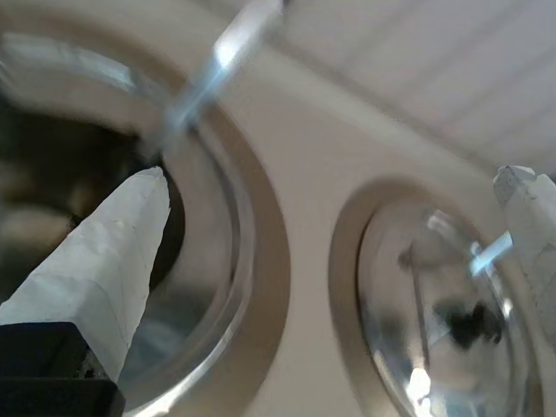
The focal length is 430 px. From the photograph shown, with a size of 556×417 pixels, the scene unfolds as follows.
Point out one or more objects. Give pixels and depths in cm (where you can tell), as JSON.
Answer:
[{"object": "twin lid", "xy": [451, 315], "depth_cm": 43.8}, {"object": "handle", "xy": [223, 55]}]

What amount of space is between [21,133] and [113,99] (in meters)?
0.07

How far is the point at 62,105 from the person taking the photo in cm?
30.1

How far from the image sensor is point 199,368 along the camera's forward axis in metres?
0.27

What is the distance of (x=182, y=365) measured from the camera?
0.879ft

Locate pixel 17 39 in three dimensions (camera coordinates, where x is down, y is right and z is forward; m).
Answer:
(-0.118, -0.180, 0.298)

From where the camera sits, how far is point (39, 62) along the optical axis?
0.987 feet

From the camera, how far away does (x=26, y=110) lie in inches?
11.24

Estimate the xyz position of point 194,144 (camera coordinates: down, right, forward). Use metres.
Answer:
(-0.053, -0.069, 0.355)

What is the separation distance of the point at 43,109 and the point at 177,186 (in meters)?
0.10

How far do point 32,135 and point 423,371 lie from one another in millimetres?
366

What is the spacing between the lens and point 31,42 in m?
0.30

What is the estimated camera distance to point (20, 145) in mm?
276

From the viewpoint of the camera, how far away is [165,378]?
10.20 inches
